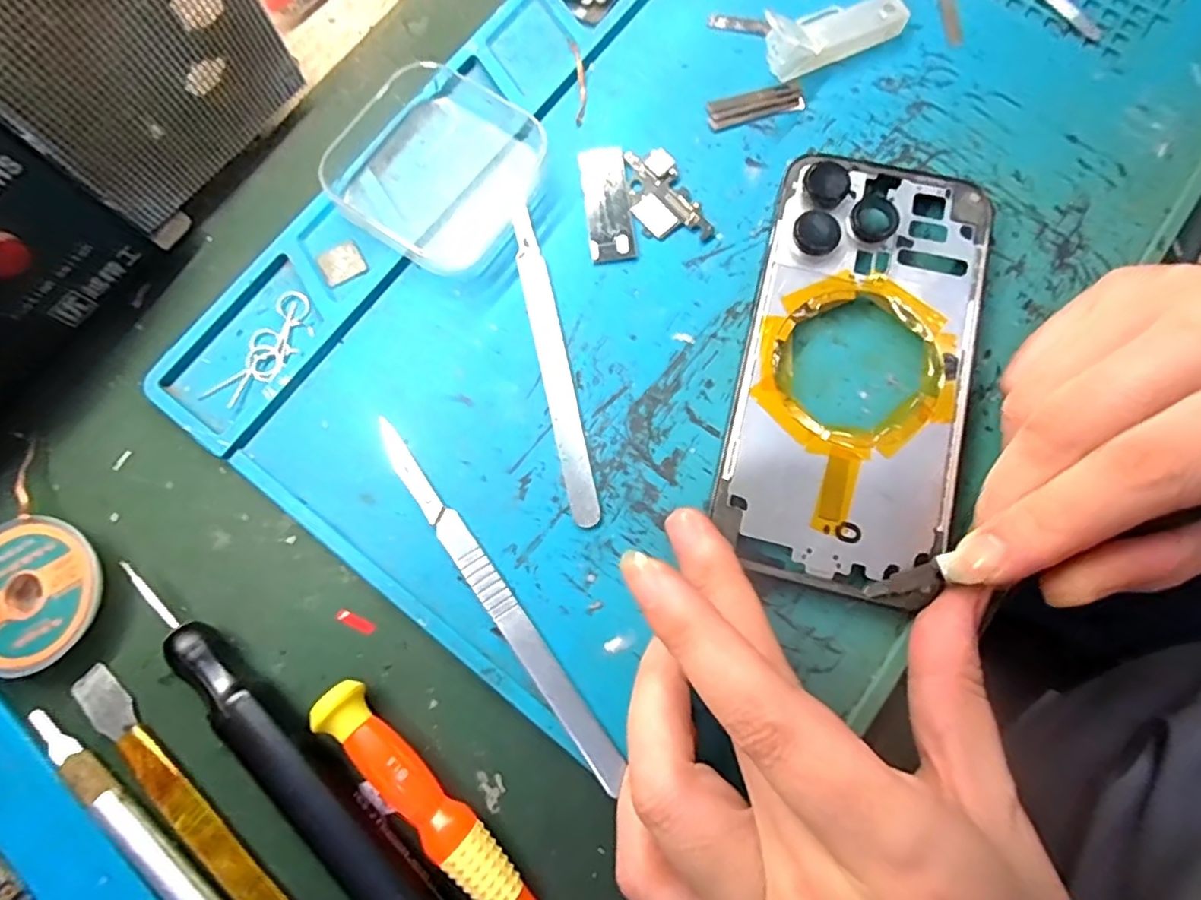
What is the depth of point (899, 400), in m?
0.192
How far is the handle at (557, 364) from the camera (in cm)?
20.3
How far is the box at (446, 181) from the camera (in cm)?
21.6
